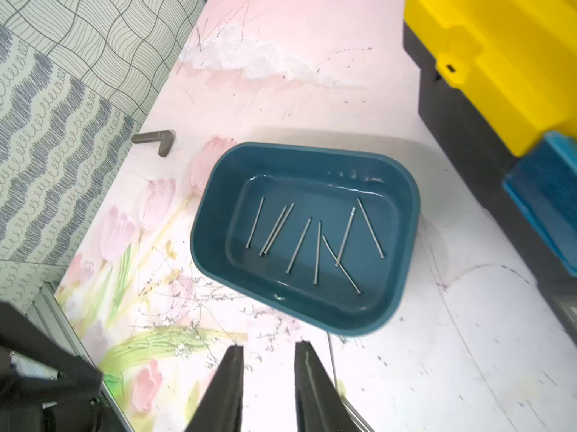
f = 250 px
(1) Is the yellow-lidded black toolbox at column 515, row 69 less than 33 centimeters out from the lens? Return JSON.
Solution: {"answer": true}
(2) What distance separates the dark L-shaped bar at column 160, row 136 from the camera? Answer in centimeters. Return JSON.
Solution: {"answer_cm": 47.5}
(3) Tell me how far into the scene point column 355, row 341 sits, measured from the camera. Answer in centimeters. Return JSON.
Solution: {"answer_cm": 28.2}
